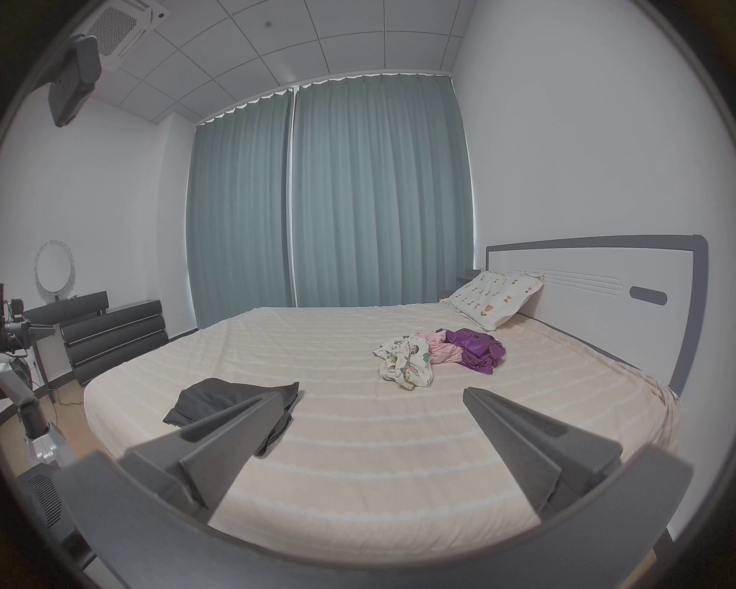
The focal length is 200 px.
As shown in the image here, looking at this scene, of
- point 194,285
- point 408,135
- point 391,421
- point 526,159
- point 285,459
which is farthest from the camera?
point 194,285

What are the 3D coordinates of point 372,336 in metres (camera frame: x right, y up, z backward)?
(0.022, -0.201, -0.941)

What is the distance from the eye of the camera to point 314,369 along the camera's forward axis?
652 mm

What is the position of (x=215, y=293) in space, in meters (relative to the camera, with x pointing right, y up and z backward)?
(-1.820, 0.020, -2.022)

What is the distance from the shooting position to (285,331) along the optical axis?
3.461 feet

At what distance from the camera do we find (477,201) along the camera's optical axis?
1557mm

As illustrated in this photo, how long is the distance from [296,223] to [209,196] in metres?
1.279

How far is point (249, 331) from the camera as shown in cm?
103.6

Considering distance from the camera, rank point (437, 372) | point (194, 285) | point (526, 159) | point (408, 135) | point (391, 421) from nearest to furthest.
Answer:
point (391, 421)
point (437, 372)
point (526, 159)
point (408, 135)
point (194, 285)

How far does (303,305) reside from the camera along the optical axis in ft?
6.446

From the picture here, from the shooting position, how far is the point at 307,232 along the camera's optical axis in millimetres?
1848

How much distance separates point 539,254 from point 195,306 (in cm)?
340.0

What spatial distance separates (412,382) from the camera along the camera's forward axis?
53.0 cm

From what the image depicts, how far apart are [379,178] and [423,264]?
0.931 metres

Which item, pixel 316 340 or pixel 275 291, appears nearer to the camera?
pixel 316 340

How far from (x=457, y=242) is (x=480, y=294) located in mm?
813

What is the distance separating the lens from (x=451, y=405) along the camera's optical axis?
17.32 inches

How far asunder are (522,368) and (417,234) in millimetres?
1490

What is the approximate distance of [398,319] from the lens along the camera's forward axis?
1.206 metres

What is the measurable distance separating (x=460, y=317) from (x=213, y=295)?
2592mm

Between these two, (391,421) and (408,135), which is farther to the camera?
(408,135)

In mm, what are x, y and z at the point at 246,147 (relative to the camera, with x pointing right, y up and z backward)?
(-1378, 1674, -1717)

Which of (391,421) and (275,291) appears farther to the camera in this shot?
(275,291)
